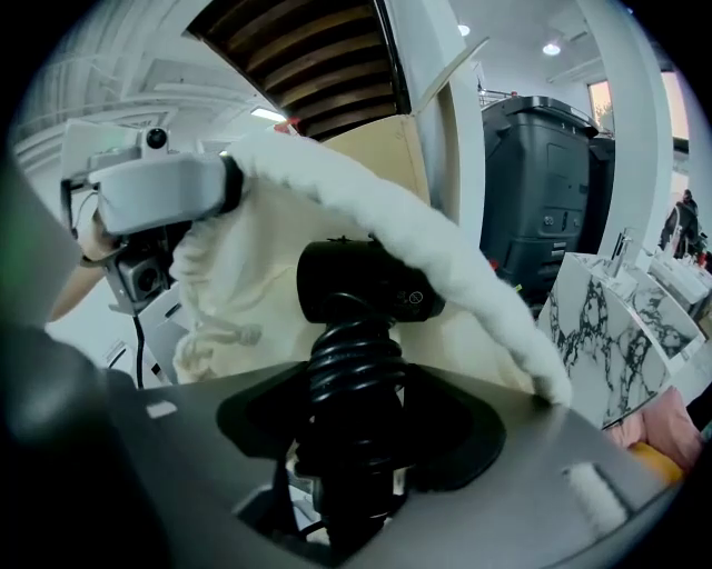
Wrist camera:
1. Give me the range from the camera to the spot seen at [362, 293]. Use mm. Roughly is fine. Leave out the unit.
104
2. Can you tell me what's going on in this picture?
A fisheye view shows a black cylindrical object with a coiled black cord in front of a cream fabric item with a thick padded rim, with another camera-fitted device on the left and a large dark wheeled bin and a marble-patterned surface in the background.
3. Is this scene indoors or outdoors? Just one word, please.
Indoors
4. Quick one: depth of pixel [491, 240] in mm? Roughly is fine. Leave out the unit.
649
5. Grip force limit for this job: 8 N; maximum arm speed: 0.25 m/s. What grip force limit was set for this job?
The grip force limit is 8 N.
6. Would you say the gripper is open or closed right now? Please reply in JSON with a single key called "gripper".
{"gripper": "open"}
